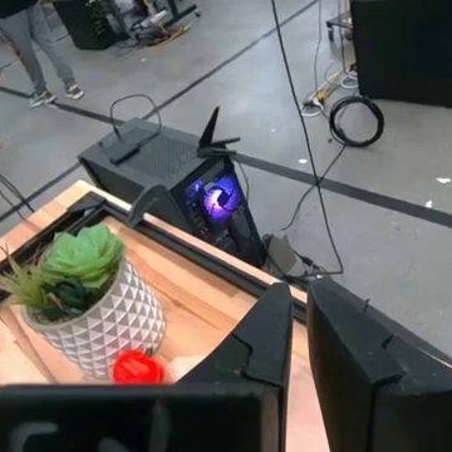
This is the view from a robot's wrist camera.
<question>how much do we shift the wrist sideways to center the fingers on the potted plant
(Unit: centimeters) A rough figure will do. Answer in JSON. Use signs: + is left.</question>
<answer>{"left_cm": 21}</answer>
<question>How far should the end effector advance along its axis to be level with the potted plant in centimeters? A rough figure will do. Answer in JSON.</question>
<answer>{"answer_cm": 30}</answer>
